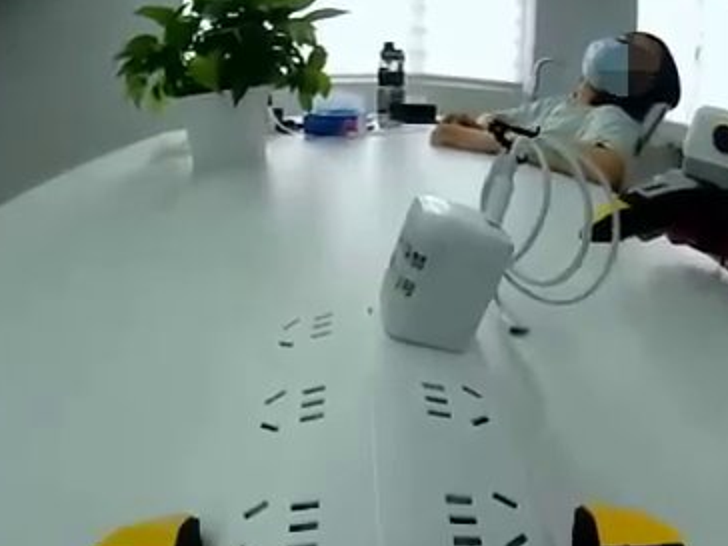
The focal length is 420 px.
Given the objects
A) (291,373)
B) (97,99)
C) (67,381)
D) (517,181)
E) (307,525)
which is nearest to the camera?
(307,525)

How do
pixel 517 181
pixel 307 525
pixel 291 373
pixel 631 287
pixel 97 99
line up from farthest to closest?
pixel 97 99
pixel 517 181
pixel 631 287
pixel 291 373
pixel 307 525

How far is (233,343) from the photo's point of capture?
21.3 cm

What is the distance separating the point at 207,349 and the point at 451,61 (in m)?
2.21

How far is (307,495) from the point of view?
94 millimetres

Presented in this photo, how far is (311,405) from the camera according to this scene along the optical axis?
130 millimetres

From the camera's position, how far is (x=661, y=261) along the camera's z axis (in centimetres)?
32.4

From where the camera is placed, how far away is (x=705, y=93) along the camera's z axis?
6.162ft

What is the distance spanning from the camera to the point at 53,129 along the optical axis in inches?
72.62

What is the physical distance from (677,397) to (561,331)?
7.8 cm

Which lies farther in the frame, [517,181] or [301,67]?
[301,67]

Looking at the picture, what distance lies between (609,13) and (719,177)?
230.3cm

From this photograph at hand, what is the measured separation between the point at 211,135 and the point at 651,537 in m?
0.72

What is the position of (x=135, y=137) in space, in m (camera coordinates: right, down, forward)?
(-1.217, -0.758, 1.952)

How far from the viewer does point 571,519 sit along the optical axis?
11.4 cm

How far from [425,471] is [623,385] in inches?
5.47

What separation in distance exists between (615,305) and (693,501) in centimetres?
15.8

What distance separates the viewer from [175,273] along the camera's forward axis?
29.1 centimetres

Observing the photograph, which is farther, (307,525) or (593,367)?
(593,367)

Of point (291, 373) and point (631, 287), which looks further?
point (631, 287)

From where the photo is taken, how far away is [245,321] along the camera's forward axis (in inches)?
9.15

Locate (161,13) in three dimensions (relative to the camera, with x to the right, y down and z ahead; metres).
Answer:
(-0.300, -0.397, 0.492)

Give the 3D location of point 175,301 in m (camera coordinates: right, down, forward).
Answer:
(-0.122, 0.016, 0.254)
